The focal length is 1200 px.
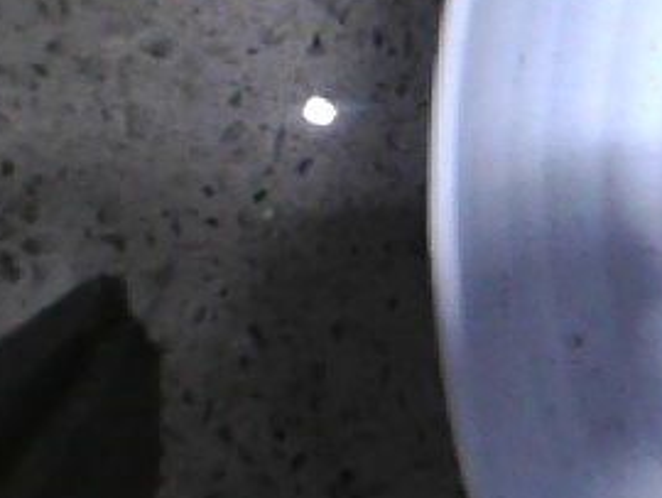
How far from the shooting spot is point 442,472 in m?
0.163

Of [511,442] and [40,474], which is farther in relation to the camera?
[511,442]

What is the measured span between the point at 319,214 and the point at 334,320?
14 mm

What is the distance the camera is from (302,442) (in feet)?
0.516

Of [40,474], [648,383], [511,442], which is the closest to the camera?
[40,474]

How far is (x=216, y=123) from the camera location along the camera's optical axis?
15.2cm

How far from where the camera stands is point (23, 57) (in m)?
0.146

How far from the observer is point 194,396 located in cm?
15.4

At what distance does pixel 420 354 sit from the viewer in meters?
0.161

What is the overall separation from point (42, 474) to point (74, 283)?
0.198ft

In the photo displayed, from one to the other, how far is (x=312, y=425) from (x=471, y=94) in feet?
0.165

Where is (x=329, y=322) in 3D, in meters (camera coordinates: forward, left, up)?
(0.157, 0.000, -0.009)

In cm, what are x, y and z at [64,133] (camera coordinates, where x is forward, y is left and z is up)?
(14.8, 3.1, 1.4)

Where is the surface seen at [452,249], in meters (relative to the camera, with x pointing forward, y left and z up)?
(0.128, -0.013, 0.000)

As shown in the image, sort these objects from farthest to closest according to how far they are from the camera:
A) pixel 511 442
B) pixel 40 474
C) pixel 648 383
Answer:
pixel 648 383 → pixel 511 442 → pixel 40 474

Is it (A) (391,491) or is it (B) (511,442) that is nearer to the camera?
(B) (511,442)

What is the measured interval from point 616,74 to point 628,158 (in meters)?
0.011

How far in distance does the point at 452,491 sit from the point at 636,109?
5.6 centimetres

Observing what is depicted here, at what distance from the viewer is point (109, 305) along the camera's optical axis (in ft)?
0.346

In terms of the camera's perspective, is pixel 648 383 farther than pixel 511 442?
Yes

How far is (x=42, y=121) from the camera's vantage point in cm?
14.7

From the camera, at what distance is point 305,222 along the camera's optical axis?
0.510 feet

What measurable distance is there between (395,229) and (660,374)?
0.135 ft
